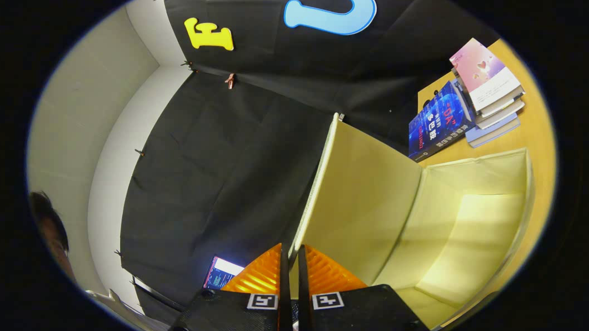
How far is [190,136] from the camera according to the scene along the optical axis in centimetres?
97.9

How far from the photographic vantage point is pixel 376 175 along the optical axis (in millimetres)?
175

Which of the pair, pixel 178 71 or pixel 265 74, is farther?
pixel 178 71

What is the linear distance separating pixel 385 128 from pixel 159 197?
136.6 centimetres

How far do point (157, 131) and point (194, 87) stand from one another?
474 millimetres

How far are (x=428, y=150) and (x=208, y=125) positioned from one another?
110.5cm

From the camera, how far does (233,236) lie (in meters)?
0.789

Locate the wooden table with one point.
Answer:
(537, 124)

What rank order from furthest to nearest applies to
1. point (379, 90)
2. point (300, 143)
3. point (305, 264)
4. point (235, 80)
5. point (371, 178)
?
point (235, 80)
point (300, 143)
point (379, 90)
point (371, 178)
point (305, 264)

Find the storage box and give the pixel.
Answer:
[467, 224]

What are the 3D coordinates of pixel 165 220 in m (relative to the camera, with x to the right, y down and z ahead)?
(-0.712, 0.344, 0.781)

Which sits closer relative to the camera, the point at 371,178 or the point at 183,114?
the point at 371,178

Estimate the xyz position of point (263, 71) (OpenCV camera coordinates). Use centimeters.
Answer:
(-19.2, -66.3, 96.9)

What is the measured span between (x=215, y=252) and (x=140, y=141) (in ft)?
3.653

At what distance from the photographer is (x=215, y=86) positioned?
1117mm

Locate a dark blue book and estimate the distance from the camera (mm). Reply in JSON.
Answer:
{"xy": [439, 121], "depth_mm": 354}

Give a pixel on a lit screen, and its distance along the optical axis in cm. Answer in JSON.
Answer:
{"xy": [220, 273], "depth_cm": 63.8}

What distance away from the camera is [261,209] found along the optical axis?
84.2cm

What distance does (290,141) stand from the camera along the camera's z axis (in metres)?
0.968

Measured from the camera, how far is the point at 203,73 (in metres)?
1.158

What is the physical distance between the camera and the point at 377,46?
0.492 metres
